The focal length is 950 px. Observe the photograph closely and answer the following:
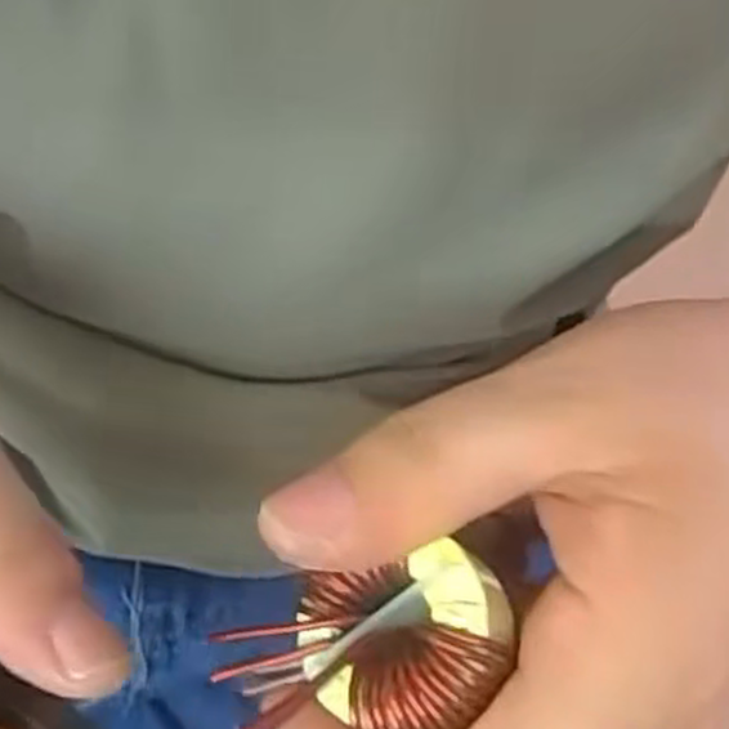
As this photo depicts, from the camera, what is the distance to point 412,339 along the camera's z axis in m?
0.31

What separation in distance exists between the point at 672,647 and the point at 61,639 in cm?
10.7

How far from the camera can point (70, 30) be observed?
0.792ft

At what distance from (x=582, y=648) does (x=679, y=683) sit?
16 millimetres

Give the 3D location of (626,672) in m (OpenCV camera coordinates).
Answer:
(0.041, 0.049, 0.168)

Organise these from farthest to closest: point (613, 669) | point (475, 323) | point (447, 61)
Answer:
point (475, 323), point (447, 61), point (613, 669)

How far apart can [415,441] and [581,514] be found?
3.3 centimetres

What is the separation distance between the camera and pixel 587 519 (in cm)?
18.4

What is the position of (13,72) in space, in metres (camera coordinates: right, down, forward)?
(-0.099, -0.083, 0.254)

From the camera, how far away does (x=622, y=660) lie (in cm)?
16.8

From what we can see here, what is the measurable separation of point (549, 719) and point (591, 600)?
0.067ft

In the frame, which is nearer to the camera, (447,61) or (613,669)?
(613,669)

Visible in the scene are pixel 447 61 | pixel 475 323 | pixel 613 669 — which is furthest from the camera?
pixel 475 323

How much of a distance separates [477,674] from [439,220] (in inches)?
5.14

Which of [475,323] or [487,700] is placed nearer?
[487,700]

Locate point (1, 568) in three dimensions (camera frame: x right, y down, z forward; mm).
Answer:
(-70, 39, 182)

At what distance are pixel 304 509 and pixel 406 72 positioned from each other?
0.11 m

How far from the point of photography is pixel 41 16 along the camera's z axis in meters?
0.24

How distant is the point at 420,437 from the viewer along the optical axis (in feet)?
0.59

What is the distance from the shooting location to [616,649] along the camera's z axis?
0.552 ft

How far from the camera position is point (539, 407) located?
185 millimetres

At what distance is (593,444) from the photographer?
0.18 m

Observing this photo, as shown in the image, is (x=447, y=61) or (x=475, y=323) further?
(x=475, y=323)
